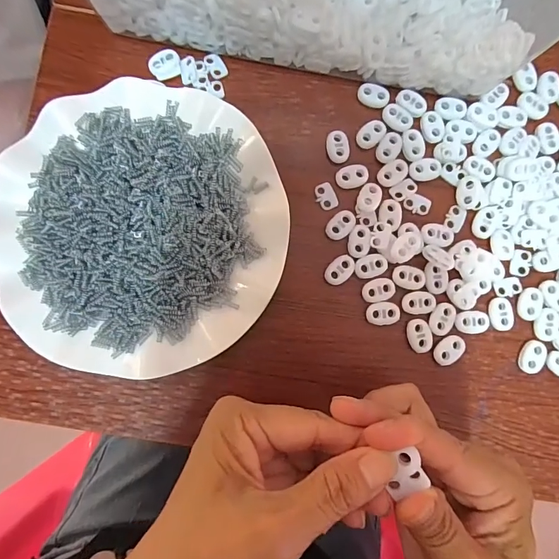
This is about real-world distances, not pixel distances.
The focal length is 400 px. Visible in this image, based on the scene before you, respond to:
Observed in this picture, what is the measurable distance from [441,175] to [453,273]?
0.070 meters

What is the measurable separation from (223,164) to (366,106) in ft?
0.373

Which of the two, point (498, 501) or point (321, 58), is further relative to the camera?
point (321, 58)

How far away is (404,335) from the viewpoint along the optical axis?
0.274m

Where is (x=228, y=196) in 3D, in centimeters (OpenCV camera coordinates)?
(-3.4, -5.5, 25.9)

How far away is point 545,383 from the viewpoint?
0.276 metres

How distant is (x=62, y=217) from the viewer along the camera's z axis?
0.823 feet

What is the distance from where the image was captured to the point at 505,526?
0.606ft

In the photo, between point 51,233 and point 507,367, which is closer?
point 51,233

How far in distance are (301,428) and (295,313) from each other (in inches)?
4.04

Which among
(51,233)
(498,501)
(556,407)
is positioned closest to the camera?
(498,501)

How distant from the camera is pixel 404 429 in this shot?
0.174m

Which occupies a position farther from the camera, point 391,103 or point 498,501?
point 391,103

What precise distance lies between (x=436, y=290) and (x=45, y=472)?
49.4 centimetres

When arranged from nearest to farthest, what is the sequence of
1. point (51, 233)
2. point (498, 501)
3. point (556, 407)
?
point (498, 501) → point (51, 233) → point (556, 407)

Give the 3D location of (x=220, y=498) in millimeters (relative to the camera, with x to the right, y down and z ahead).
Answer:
(-24, 88, 159)

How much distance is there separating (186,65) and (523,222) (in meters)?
0.261

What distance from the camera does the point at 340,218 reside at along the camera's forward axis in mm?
275

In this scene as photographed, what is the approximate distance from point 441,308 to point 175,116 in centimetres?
22.1

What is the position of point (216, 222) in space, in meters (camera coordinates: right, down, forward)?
(-0.041, -0.037, 0.256)

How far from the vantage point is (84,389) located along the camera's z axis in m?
0.265

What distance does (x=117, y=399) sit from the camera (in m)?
0.264

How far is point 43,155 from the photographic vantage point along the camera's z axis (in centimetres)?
25.6
